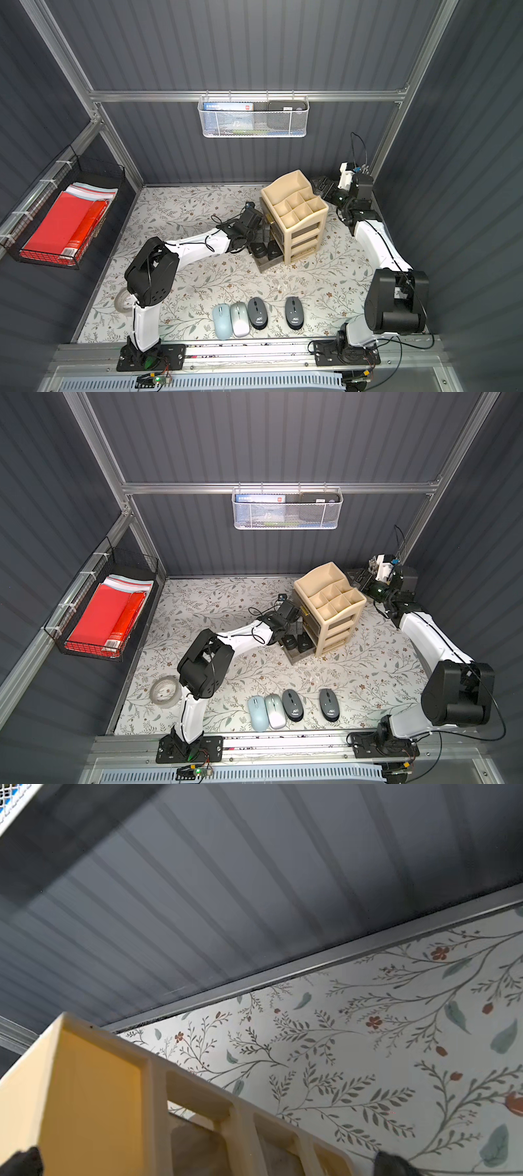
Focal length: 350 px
the spot at pixel (x=213, y=1012) camera distance: 21in
depth at the spot at pixel (x=399, y=963): 16in
the spot at pixel (x=120, y=906)/the spot at pixel (x=520, y=906) closer to camera: the spot at pixel (x=520, y=906)
the spot at pixel (x=399, y=963) to the spot at pixel (x=520, y=906) straight line: 4in
range to the spot at pixel (x=245, y=1006): 20in
Euclidean the spot at pixel (x=245, y=1006)–the spot at pixel (x=158, y=826): 10in
depth of the spot at pixel (x=158, y=826): 15in
